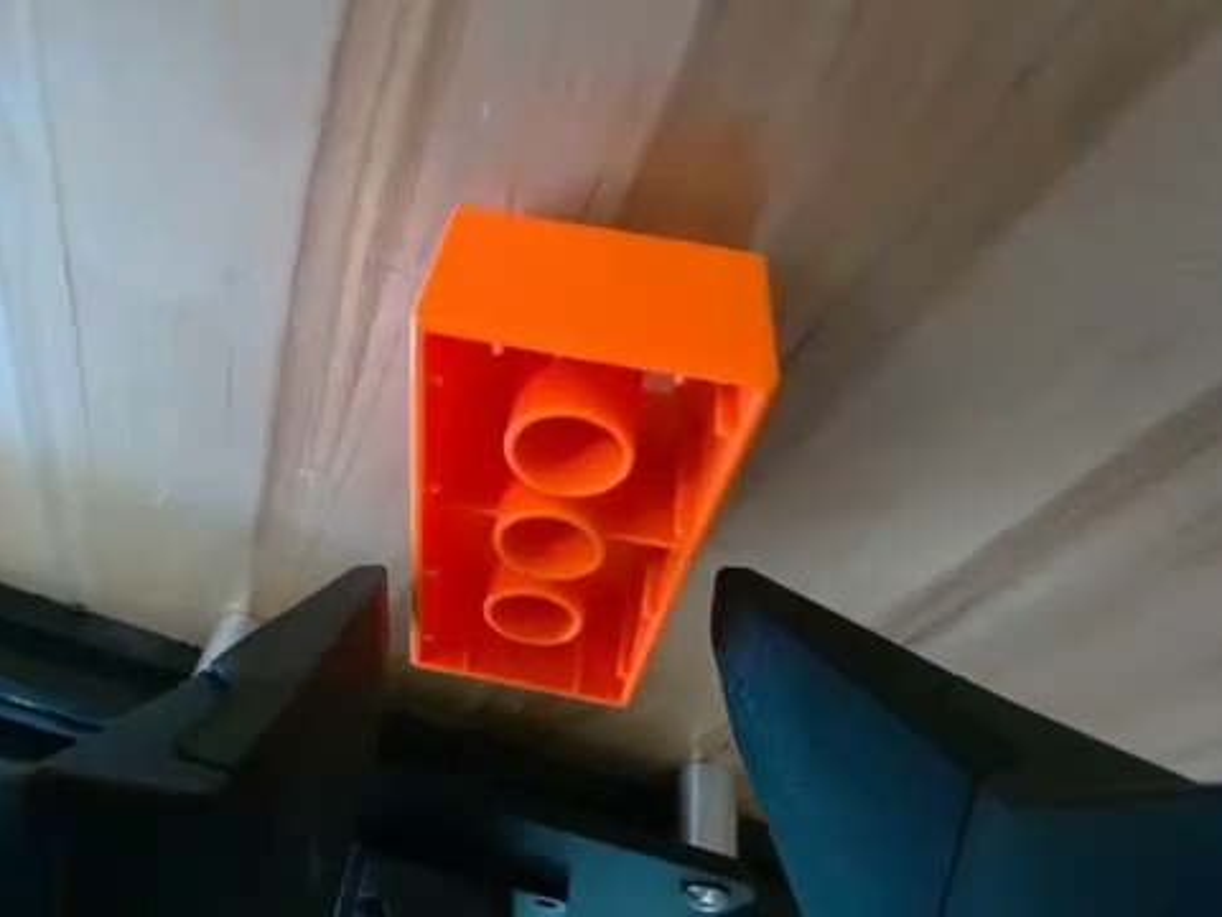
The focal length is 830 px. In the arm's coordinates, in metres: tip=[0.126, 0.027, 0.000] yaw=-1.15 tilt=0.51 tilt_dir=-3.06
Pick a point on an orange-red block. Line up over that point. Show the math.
Orange-red block: pixel (589, 383)
Going straight down, the gripper lands at: (565, 610)
Gap right in the picture ≈ -0.001 m
Gap up in the picture ≈ 0.040 m
Picture right, in the arm's axes = (cos(yaw), sin(yaw)) = (cos(-1.15), sin(-1.15)) = (0.408, -0.913)
Picture up, in the arm's axes = (-sin(yaw), cos(yaw)) = (0.913, 0.408)
Move = gap right * picture right + gap up * picture up = -0.001 * (0.408, -0.913) + 0.040 * (0.913, 0.408) = (0.036, 0.017) m
Goal = tip + move = (0.126, 0.027) + (0.036, 0.017) = (0.162, 0.044) m
Distance to move = sqrt(0.036^2 + 0.017^2) = 0.040 m
Lined up before the move (within 0.02 m)? 0.040 >= 0.02, so no
